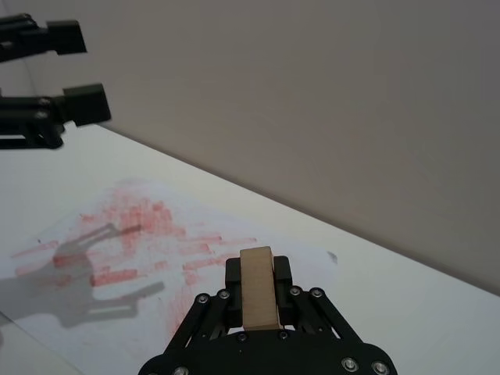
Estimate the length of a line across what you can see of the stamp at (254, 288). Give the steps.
Actual span ≈ 1.6 cm
Edge pixels: (241, 289), (273, 287)
Span in the image = √((273 − 241)² + (289 − 287)²) = 32 px
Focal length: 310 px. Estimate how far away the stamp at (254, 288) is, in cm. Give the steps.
Distance = focal length × actual span ÷ span in the image = 310 × 1.6 ÷ 32 = 15.5 cm
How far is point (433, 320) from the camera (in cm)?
26.5
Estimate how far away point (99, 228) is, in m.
0.335
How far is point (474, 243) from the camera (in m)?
0.287
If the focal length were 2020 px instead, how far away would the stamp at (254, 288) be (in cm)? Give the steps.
Distance = focal length × actual span ÷ span in the image = 2020 × 1.6 ÷ 32 = 101.0 cm
